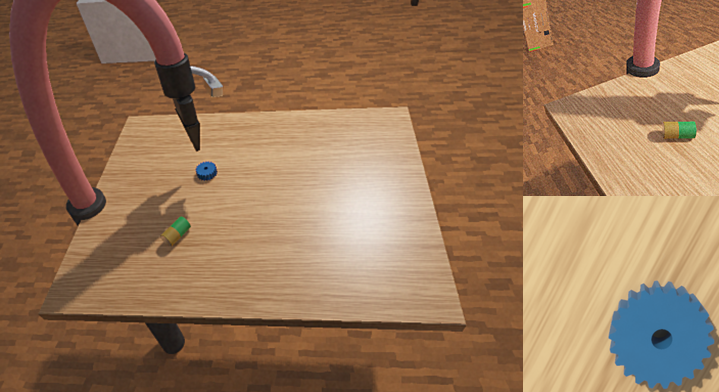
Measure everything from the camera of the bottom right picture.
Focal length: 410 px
(1) I'd like the distance from the camera to the gear seen at (667,349).
Solution: about 199 millimeters
(2) what depth is the spot at pixel (688,336) at
Solution: about 197 millimeters
(3) 300 millimeters: is the spot at pixel (683,354) farther than that from the camera?
Solution: no
(4) At what distance from the camera does the spot at pixel (687,348) appear?
Solution: about 198 millimeters
(5) Camera distance of the spot at pixel (696,282)?
Solution: about 211 millimeters
(6) Give an estimate of the distance between the spot at pixel (696,282) and the gear seen at (667,349).
Solution: about 39 millimeters
